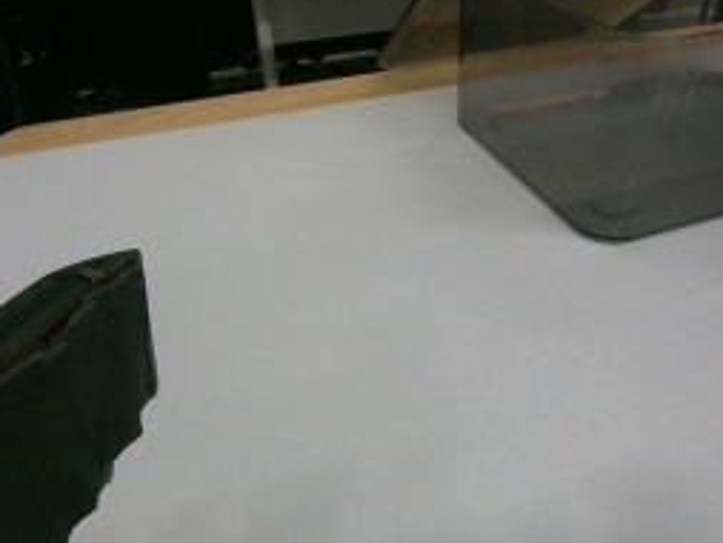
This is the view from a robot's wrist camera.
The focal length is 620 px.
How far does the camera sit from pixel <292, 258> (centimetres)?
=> 29.6 cm
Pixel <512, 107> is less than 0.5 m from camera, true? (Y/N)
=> Y
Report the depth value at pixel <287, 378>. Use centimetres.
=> 23.7 cm
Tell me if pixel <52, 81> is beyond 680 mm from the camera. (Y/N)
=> Y
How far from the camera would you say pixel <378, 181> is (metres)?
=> 0.347 m
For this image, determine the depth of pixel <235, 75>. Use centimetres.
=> 180.5 cm
